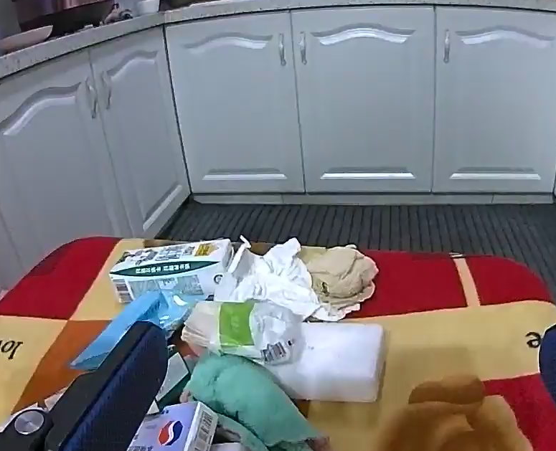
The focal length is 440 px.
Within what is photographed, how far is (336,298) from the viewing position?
0.373 meters

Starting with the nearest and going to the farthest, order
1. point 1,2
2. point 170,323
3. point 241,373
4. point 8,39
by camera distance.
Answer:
point 241,373 < point 170,323 < point 8,39 < point 1,2

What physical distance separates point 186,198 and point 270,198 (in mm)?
340

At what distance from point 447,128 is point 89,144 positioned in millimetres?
1092

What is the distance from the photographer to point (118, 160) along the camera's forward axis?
121.0 centimetres

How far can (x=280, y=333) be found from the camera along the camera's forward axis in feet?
0.955

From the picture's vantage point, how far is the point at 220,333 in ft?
0.948

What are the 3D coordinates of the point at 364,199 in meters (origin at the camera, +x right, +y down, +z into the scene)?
(0.307, -0.091, 1.552)

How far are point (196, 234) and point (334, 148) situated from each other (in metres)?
0.561

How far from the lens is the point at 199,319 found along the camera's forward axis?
303mm

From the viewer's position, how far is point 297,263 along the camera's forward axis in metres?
0.433

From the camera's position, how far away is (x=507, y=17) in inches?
44.12

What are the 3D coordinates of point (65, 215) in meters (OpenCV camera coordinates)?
(-0.516, -0.018, 0.988)

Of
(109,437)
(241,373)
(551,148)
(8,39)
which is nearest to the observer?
(109,437)

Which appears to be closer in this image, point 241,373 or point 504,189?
point 241,373

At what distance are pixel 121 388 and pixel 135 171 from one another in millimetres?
1300

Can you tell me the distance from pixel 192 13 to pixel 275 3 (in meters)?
0.284

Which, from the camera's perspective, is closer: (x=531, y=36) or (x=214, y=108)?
(x=531, y=36)

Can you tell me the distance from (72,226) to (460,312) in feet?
3.084

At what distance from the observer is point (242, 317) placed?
30.5cm

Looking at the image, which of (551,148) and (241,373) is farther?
(551,148)

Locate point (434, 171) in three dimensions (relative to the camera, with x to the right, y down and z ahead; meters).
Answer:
(0.534, -0.183, 1.449)

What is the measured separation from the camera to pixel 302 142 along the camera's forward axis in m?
1.501
